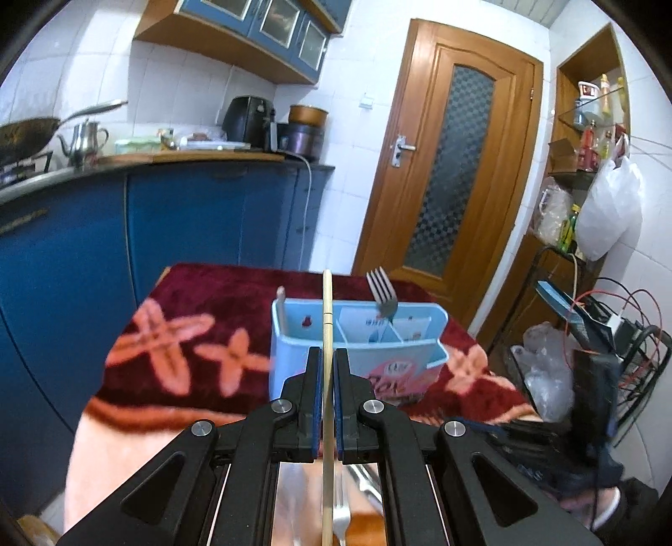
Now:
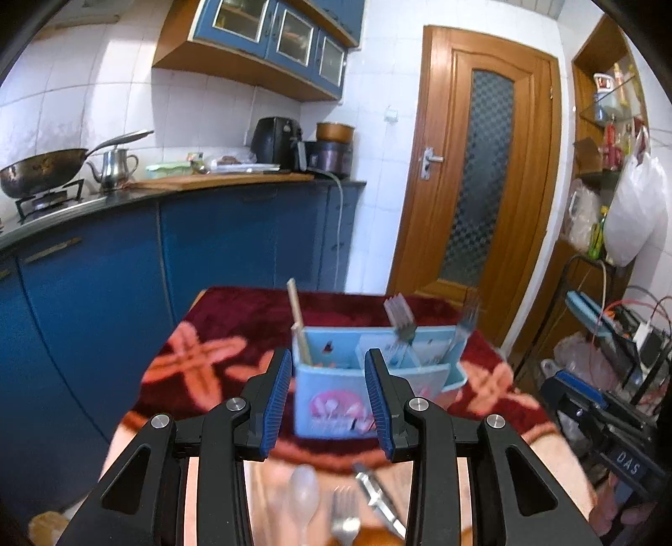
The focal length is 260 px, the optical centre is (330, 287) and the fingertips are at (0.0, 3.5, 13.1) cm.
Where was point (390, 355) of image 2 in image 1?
[370, 331]
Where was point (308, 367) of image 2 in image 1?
[289, 339]
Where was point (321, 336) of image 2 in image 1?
[301, 309]
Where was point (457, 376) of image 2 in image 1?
[440, 353]
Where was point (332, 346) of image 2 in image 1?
[310, 321]
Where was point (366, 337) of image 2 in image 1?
[347, 311]
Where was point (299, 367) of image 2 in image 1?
[281, 339]
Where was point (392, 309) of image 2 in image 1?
[375, 283]
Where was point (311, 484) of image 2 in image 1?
[297, 470]
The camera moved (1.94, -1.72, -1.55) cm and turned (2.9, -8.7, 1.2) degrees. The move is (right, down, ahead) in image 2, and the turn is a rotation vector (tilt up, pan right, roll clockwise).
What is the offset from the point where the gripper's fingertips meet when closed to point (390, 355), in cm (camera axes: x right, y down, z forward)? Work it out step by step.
In image 1: (370, 331)
Lens distortion: too large to triangulate
Estimated depth ≈ 28.2 cm
Right of the camera ≈ 6.8 cm
Down from the camera ≈ 7.6 cm
Offset = (right, down, depth) − fingertips = (6.8, 7.6, 28.2) − (0.0, 3.5, 13.1) = (6.8, 4.1, 15.1) cm
Between the fingers? no
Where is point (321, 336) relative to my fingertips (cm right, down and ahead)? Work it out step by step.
In image 1: (301, 309)
Lens distortion: small
With the camera's turn undone = (301, 309) rotated by (-2.9, 8.7, -1.2) degrees = (341, 322)
Disparity in x = 341 − 321 = 20 px
Pixels from centre = 341 − 330 = 11 px
Depth = (focal length × move right − pixels from centre × move ahead) ÷ disparity = (260 × 1.94 − 11 × (-1.55)) ÷ 20 = (504.4 − (-17.05)) ÷ 20 = 521.45 ÷ 20 = 26.1 cm
Right of the camera = (x − centre x) × depth ÷ focal length = (321 − 330) × 26.1 ÷ 260 = -0.9 cm
Down from the camera = (y − centre y) × depth ÷ focal length = (336 − 287) × 26.1 ÷ 260 = 4.9 cm
Offset = (right, down, depth) − fingertips = (-0.9, 4.9, 26.1) − (0.0, 3.5, 13.1) = (-0.9, 1.4, 13.0) cm
Between the fingers? no
